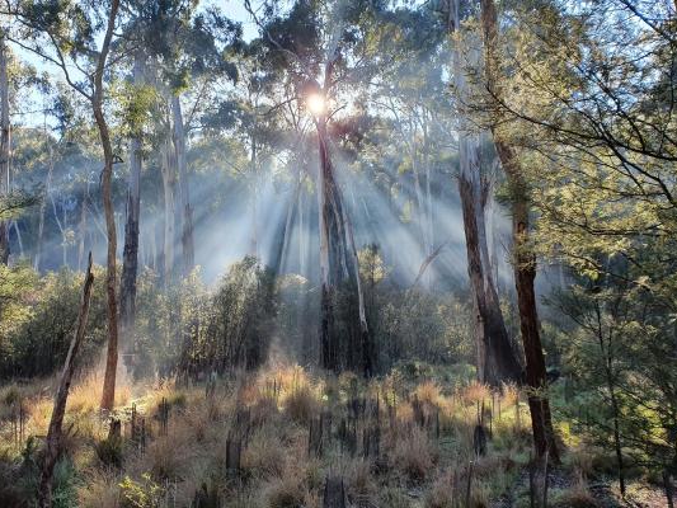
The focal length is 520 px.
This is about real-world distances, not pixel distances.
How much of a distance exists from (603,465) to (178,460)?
4.48 m

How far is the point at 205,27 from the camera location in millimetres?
16687

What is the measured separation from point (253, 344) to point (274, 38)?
8685 mm

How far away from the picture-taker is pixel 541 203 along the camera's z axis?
12.6 ft

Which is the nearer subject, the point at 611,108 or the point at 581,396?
the point at 611,108

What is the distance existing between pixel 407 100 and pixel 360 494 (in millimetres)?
17669

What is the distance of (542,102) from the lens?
3.21m

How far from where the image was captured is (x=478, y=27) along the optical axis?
489cm

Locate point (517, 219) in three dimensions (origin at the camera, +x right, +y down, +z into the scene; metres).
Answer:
(1.82, -0.36, 5.31)

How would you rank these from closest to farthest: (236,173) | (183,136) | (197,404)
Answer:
(197,404) < (183,136) < (236,173)

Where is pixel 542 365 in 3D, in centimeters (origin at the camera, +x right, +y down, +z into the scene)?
(218, 119, 557)

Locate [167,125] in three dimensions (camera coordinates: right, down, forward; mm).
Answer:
(-6702, -5036, 20207)

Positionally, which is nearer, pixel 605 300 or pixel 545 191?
pixel 545 191

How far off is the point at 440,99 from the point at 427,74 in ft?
3.57

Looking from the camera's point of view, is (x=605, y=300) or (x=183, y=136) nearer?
(x=605, y=300)

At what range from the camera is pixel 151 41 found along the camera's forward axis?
1352cm

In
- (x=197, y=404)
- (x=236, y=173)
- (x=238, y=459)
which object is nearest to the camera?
(x=238, y=459)

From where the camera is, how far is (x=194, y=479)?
181 inches

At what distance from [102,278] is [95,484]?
1187cm

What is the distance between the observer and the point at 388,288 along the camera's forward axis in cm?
1663

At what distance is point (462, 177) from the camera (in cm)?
1071

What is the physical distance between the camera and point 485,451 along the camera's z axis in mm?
6019

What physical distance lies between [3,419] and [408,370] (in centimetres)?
823
